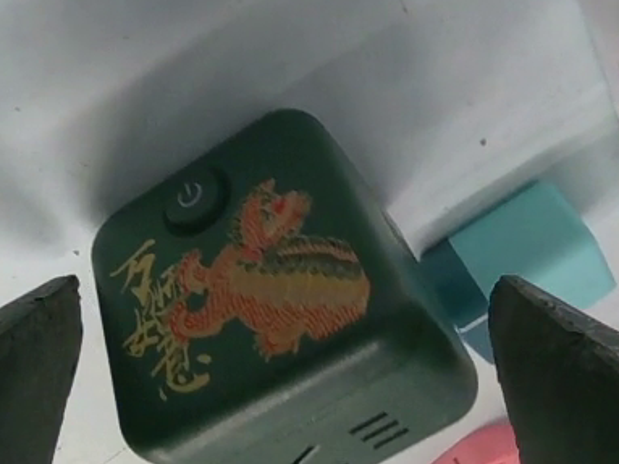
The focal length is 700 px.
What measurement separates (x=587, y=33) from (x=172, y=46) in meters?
0.10

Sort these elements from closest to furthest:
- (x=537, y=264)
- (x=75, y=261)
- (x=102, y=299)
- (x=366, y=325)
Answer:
(x=366, y=325) < (x=102, y=299) < (x=75, y=261) < (x=537, y=264)

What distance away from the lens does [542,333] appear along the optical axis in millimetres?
119

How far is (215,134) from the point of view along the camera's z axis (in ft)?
0.47

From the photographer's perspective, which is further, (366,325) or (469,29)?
(469,29)

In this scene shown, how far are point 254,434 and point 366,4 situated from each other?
3.21 inches

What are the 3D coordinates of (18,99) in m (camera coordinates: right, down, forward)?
(-0.052, -0.024, 0.122)

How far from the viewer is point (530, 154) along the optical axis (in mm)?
186

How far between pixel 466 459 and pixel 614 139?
0.20 metres

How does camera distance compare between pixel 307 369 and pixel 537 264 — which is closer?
pixel 307 369

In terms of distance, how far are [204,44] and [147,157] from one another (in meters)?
0.03

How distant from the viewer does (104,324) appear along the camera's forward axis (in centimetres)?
13.5

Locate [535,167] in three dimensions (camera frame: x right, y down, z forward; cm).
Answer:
(6.2, -1.8, 19.1)

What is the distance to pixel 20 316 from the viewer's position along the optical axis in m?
0.12

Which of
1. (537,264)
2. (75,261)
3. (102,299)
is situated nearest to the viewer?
(102,299)

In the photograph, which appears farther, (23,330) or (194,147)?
(194,147)

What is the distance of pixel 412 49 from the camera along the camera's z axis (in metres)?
0.14

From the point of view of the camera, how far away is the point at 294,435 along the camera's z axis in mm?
126

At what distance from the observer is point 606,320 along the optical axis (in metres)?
0.29

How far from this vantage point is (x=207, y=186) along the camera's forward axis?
0.14 meters

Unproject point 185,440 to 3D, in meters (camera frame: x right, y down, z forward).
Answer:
(-0.021, 0.035, 0.117)
